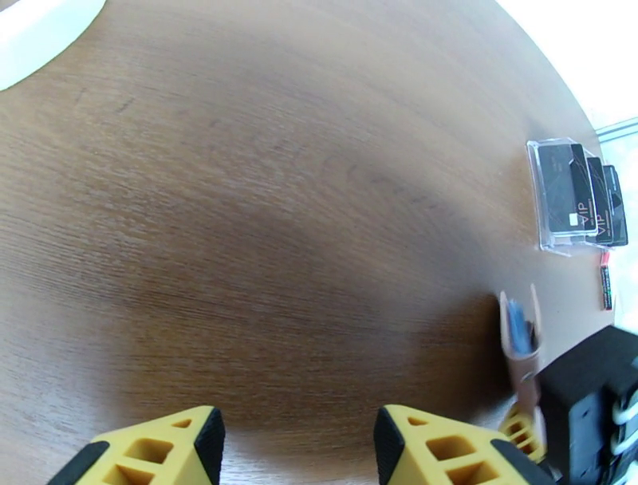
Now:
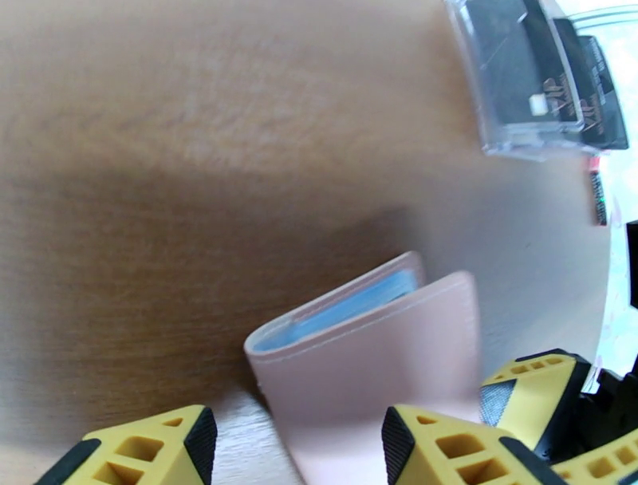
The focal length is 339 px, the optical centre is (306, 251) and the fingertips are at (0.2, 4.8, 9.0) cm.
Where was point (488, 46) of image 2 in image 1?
[549, 180]
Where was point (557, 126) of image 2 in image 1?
[582, 232]
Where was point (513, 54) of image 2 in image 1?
[562, 186]
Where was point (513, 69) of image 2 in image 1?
[561, 196]
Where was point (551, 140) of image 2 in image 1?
[577, 241]
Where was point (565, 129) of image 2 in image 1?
[587, 234]
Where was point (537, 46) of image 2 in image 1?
[576, 181]
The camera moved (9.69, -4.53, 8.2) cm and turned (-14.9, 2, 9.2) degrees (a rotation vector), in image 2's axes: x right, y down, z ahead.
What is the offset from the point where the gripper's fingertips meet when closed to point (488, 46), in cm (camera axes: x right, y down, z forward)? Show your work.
Match in image 1: (549, 180)
Lens distortion: too large to triangulate
Depth: about 14.2 cm
Right of the camera: about 10.5 cm
Down from the camera: about -11.8 cm
Offset = (right, down, depth) - fingertips = (10.5, -11.8, 14.2) - (0.2, 4.8, 9.0) = (10.3, -16.6, 5.2) cm
Is that point where the fingertips would close? no
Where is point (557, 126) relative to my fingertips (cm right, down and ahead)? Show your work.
Match in image 1: (582, 232)
Lens distortion: too large to triangulate
Depth: about 13.1 cm
Right of the camera: about 13.7 cm
Down from the camera: about -6.8 cm
Offset = (right, down, depth) - fingertips = (13.7, -6.8, 13.1) - (0.2, 4.8, 9.0) = (13.5, -11.6, 4.1) cm
Is that point where the fingertips would close? no
